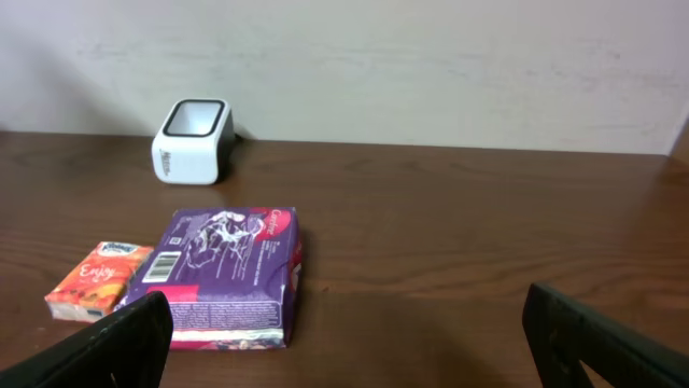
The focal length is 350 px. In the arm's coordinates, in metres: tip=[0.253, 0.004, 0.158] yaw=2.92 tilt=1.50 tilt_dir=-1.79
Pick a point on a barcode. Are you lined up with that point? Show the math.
Barcode: at (158, 273)
Spot straight below the gripper: below the picture
Error right in the picture ≈ -0.136 m
Error up in the picture ≈ 0.130 m
Picture right, in the arm's axes = (cos(yaw), sin(yaw)) = (cos(2.92), sin(2.92)) = (-0.976, 0.220)
Picture up, in the arm's axes = (-sin(yaw), cos(yaw)) = (-0.220, -0.976)
Move = error right × picture right + error up × picture up = -0.136 × (-0.976, 0.220) + 0.130 × (-0.220, -0.976) = (0.104, -0.157) m
Target = tip + move = (0.253, 0.004) + (0.104, -0.157) = (0.357, -0.153) m
Distance to move = √(0.104² + (-0.157)²) = 0.188 m
Lined up (within 0.02 m)? 0.188 ≥ 0.02, so no
